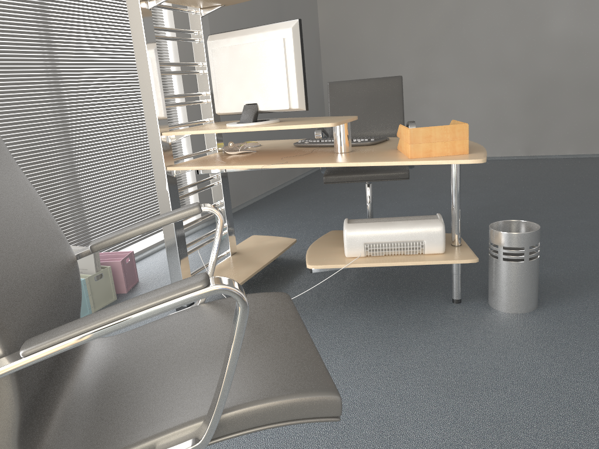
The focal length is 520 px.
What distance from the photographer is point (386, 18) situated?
20.3ft

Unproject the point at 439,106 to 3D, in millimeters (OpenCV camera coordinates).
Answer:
(1681, -1415, 6226)

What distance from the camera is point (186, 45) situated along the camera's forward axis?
13.0 ft

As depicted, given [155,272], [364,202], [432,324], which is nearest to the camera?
[432,324]

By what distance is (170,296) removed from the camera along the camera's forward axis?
73 centimetres

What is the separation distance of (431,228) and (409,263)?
0.58 feet

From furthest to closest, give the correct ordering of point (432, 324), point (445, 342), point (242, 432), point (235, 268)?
point (235, 268), point (432, 324), point (445, 342), point (242, 432)

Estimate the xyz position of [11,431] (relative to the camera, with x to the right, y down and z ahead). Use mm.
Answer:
(-429, 309, 772)

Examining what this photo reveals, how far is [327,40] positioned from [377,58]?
69 centimetres

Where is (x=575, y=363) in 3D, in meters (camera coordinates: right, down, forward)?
(0.99, 0.50, 1.85)

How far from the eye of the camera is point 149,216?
12.2 ft

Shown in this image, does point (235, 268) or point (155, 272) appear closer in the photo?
point (235, 268)

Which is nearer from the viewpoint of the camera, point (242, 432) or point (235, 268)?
point (242, 432)

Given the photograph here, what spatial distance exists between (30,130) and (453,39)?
15.8 ft

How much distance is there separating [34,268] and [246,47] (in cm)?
160

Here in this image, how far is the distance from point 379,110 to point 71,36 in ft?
6.25

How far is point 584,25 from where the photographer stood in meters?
5.45

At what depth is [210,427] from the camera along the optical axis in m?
0.80

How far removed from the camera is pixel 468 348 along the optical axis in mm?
2016

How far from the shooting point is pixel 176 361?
3.41 ft

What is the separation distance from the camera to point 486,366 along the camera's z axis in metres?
1.89

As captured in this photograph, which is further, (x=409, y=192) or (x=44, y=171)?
(x=409, y=192)

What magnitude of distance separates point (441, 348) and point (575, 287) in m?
0.89
